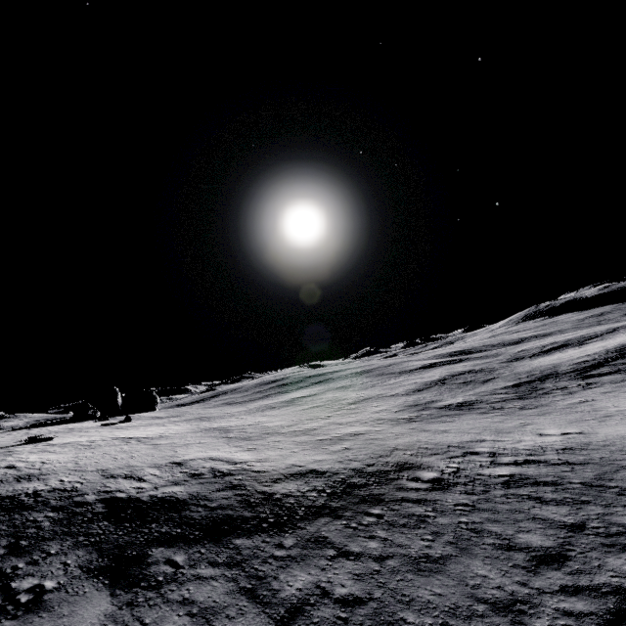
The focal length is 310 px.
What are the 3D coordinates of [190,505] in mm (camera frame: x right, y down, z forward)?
(-6728, 10535, 17156)

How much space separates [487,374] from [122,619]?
4560 cm

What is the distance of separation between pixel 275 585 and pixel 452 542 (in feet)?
21.3

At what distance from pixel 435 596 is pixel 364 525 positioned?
4.42 metres

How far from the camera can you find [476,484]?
14.9 meters

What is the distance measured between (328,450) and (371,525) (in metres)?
10.6

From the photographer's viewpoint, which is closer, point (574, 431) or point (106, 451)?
point (574, 431)

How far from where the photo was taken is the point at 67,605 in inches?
424

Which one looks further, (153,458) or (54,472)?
(153,458)

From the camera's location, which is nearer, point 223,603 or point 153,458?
point 223,603

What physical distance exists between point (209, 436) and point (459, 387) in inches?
1190

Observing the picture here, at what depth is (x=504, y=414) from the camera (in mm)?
25078

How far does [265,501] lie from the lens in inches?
658

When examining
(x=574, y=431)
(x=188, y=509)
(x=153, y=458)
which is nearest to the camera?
(x=188, y=509)

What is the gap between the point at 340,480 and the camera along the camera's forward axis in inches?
711

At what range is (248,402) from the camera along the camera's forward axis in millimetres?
75750

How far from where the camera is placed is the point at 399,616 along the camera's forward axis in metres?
8.83

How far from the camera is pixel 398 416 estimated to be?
3050 cm

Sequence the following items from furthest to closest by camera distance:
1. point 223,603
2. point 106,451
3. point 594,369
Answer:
point 594,369, point 106,451, point 223,603

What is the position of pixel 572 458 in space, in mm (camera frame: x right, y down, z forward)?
(12899, 7215, 15547)

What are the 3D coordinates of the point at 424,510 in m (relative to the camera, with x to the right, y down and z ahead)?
(4.90, 8.63, 13.70)

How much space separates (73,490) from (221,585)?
550 inches

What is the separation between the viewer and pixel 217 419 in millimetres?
51625
